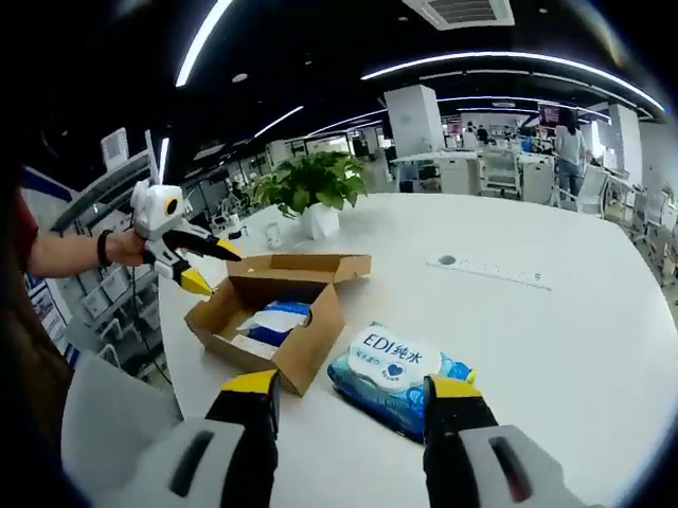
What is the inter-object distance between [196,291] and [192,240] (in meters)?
0.11

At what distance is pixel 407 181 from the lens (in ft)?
12.84

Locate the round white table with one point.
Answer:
(551, 339)

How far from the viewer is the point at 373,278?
0.48m

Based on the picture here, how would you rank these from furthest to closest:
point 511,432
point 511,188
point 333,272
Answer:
point 511,188 > point 333,272 > point 511,432

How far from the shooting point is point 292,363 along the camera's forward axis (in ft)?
0.84

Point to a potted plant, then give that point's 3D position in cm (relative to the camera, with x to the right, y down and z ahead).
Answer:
(311, 192), at (-12.3, -25.0, 65.8)

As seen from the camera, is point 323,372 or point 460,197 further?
point 460,197

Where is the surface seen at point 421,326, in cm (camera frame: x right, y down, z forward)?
(11.0, 8.6, 33.6)

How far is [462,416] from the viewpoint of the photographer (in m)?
0.06

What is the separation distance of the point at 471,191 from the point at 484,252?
2918 millimetres

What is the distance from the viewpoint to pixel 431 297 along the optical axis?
386 mm

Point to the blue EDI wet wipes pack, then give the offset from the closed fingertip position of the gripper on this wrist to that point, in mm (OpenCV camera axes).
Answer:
(399,365), offset (38, 41, 84)

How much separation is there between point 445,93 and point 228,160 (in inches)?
247.99

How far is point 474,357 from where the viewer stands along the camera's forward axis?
25.8 centimetres

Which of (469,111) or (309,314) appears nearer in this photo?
(309,314)

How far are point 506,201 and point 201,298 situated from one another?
3.955 feet

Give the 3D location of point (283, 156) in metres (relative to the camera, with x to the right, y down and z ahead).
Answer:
(-1.976, -3.380, 5.664)

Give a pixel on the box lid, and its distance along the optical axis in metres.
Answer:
(301, 265), 0.553 metres

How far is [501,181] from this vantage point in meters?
2.30

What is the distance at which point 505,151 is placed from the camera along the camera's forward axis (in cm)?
212.6

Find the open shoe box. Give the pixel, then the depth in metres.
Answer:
[278,318], 0.313 metres
